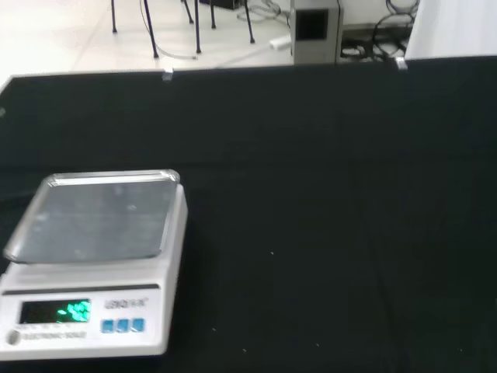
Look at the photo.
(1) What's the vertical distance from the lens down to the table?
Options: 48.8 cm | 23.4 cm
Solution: 48.8 cm
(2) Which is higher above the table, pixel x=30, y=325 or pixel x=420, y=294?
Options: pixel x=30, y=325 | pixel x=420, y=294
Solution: pixel x=30, y=325
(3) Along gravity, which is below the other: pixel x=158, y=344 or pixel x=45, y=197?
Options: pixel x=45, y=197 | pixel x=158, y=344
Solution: pixel x=158, y=344
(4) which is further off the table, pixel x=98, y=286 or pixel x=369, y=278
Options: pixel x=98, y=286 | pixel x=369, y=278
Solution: pixel x=98, y=286
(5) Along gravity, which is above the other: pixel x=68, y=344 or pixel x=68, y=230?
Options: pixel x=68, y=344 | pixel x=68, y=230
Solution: pixel x=68, y=230
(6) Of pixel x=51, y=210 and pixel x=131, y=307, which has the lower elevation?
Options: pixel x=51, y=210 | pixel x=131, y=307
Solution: pixel x=131, y=307
